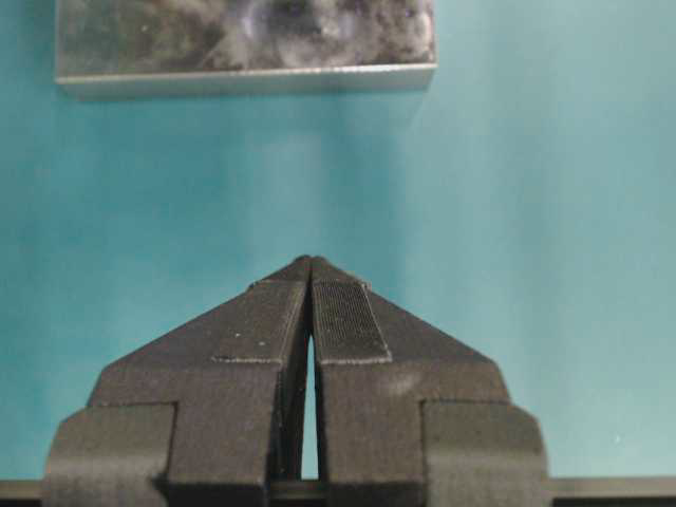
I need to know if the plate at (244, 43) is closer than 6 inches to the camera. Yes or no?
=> No.
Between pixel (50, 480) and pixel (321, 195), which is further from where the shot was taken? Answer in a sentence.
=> My answer is pixel (321, 195).
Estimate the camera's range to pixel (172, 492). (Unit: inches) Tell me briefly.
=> Somewhere near 2.8 inches.
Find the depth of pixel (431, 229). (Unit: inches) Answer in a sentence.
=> Its depth is about 10.7 inches.
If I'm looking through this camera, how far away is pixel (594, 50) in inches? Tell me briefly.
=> 11.0 inches from the camera.
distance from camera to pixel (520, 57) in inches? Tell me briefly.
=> Looks like 11.0 inches.
